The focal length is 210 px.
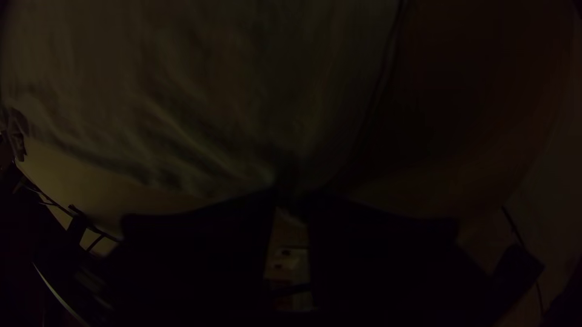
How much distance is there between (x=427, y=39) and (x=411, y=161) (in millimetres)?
68

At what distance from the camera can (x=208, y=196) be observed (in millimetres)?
97

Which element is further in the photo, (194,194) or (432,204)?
(432,204)

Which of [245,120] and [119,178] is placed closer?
[245,120]

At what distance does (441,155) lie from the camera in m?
0.103

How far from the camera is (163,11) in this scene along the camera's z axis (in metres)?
0.059

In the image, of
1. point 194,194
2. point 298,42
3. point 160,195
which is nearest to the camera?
point 298,42

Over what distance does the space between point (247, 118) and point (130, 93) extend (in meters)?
0.064

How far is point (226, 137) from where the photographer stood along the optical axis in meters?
0.078

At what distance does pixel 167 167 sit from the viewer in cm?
10.4

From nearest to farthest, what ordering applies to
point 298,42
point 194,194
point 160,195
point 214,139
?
point 298,42
point 214,139
point 194,194
point 160,195

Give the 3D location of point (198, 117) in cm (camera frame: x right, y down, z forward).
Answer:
(-3.6, -0.8, 7.6)

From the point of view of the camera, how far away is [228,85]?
0.066 meters

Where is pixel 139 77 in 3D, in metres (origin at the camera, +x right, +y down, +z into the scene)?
(-0.061, -0.025, 0.066)

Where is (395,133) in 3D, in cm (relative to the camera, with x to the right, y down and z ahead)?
(5.2, -0.2, 9.4)

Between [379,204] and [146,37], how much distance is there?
16.3 cm

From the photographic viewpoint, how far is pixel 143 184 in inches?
4.52

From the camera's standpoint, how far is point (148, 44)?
0.214ft

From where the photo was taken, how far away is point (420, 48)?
0.225 feet

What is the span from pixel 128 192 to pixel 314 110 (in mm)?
153

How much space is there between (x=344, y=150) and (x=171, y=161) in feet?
0.293

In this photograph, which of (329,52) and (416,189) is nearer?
(329,52)

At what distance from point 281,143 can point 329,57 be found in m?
0.036
